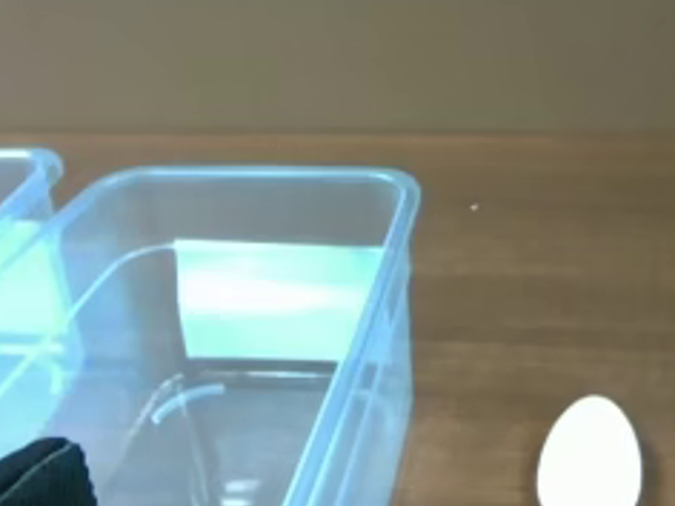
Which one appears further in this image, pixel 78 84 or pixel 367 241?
pixel 78 84

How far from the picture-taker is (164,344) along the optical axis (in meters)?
0.43

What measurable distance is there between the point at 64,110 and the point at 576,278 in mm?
410

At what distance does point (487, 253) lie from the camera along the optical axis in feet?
1.64

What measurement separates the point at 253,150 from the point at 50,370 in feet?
0.93

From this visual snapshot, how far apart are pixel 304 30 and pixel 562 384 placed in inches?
12.82

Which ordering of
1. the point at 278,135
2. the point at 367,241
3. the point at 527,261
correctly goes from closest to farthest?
the point at 367,241
the point at 527,261
the point at 278,135

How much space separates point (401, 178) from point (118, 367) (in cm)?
15.0

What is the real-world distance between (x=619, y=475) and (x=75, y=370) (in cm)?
21.9

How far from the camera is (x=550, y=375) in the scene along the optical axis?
0.40m

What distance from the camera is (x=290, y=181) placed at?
0.38 m

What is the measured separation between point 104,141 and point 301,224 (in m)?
0.34

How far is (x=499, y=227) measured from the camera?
0.52 meters

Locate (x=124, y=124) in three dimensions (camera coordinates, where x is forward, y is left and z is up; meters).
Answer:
(0.701, 0.146, 0.093)

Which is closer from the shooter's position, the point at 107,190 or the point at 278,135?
the point at 107,190

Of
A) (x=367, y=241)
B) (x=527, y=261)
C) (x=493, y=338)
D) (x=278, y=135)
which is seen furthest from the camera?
(x=278, y=135)

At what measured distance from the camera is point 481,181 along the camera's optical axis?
1.869ft

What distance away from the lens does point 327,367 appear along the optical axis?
16.56 inches

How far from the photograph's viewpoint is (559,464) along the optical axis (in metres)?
0.34

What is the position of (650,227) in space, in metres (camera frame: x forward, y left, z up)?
(0.501, -0.175, 0.013)

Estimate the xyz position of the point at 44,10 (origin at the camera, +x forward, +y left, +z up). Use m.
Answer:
(0.660, 0.191, 0.164)

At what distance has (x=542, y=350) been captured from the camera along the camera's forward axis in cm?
42.1
